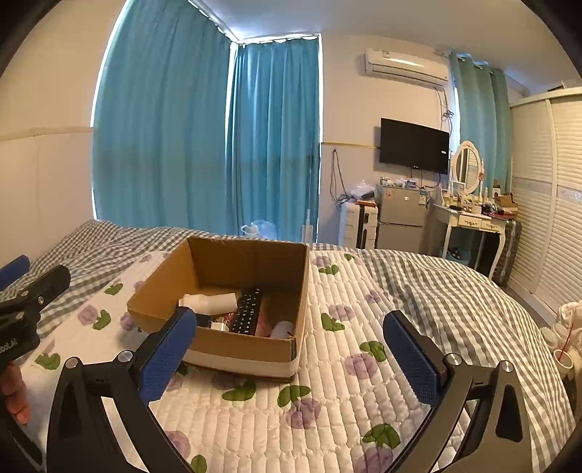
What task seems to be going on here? The gripper seems to be placing items into a cardboard box on a bed, or taking them out of it.
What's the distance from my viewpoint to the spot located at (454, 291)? 33.0 cm
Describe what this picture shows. Black gripper fingers face an open cardboard box of assorted items on a floral bedspread, in a bedroom with blue curtains, a wall-mounted TV and a dressing table with an oval mirror.
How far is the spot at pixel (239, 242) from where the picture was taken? 36.0 cm
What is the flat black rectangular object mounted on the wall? It is a flat-screen television.
